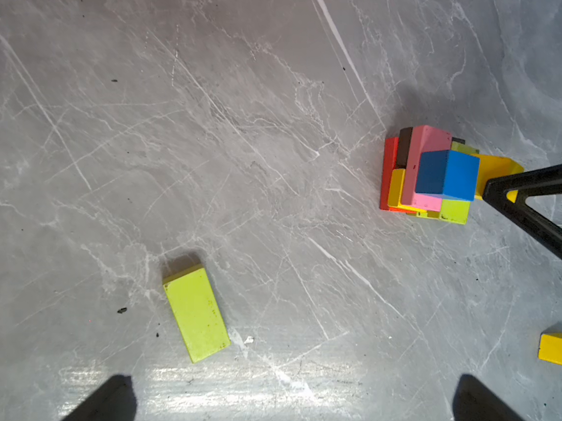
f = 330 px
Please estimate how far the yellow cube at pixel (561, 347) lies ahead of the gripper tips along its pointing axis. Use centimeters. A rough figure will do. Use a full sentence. The axial distance from the jaws to the yellow cube at pixel (561, 347) is 21 cm.
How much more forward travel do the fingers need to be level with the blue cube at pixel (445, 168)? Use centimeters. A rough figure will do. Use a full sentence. The gripper's remaining advance to be level with the blue cube at pixel (445, 168) is 16 cm.
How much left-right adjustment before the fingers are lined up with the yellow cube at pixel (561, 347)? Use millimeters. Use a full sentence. The horizontal offset in the image from the tool tip to the yellow cube at pixel (561, 347) is 308 mm to the right.
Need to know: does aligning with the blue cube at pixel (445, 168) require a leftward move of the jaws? no
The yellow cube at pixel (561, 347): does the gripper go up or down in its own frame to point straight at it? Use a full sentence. In the gripper frame, the vertical direction toward the yellow cube at pixel (561, 347) is down.
